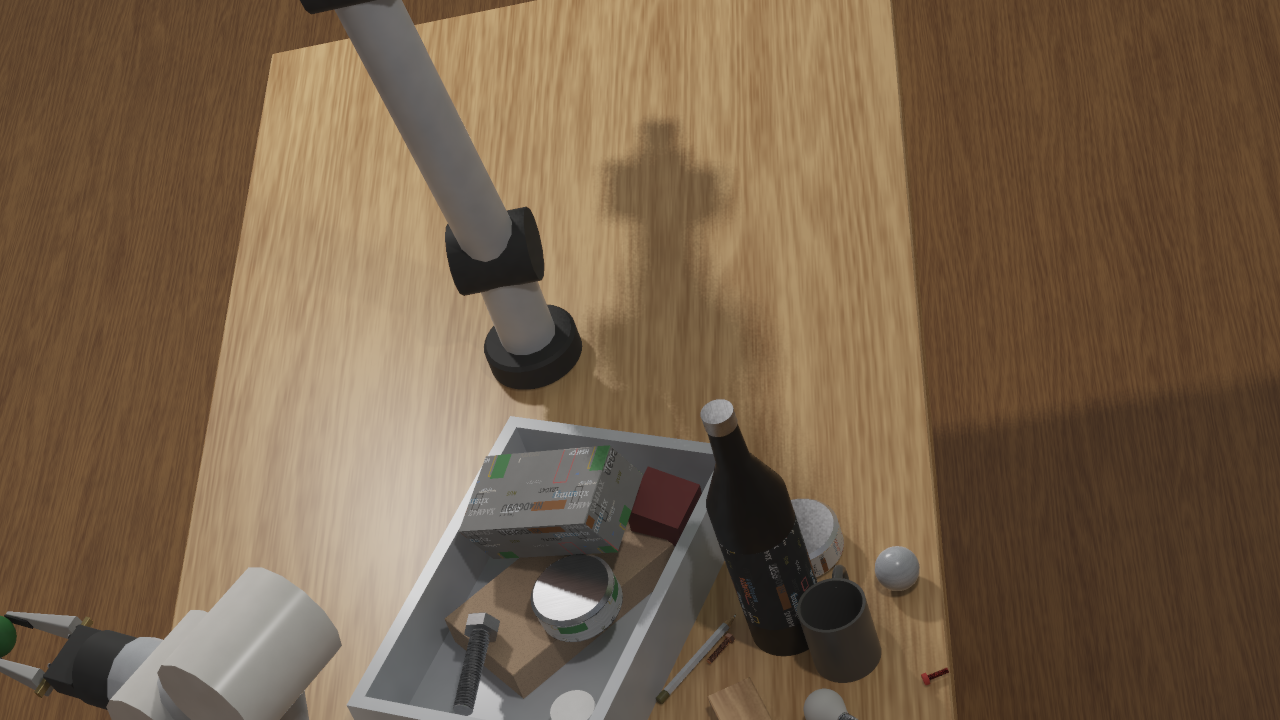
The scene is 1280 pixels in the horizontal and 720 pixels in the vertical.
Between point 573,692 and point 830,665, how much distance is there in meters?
0.247

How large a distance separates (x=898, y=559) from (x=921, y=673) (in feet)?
0.378

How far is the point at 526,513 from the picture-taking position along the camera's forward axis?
2665 mm

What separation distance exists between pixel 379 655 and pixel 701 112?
34.68 inches

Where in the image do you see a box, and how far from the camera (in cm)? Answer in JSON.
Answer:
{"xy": [551, 503], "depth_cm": 265.1}

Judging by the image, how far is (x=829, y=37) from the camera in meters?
3.271

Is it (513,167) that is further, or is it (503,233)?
(513,167)

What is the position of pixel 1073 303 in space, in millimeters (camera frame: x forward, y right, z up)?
(3930, 619, 81)

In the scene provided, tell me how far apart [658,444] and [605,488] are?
135 mm

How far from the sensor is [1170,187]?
4.048 m

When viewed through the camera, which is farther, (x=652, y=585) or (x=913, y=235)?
(x=913, y=235)

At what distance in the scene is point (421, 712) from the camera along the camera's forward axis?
2584 millimetres

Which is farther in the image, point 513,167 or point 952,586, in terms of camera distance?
point 952,586

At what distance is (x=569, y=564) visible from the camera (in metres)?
2.661

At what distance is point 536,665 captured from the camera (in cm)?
264.9

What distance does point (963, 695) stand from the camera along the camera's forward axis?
137.26 inches

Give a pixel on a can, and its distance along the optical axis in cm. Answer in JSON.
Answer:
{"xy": [576, 597], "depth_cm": 263.2}

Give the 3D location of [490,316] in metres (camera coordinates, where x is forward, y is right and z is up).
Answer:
(2.950, -0.160, 0.047)

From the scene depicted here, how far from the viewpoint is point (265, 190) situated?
334.2 centimetres
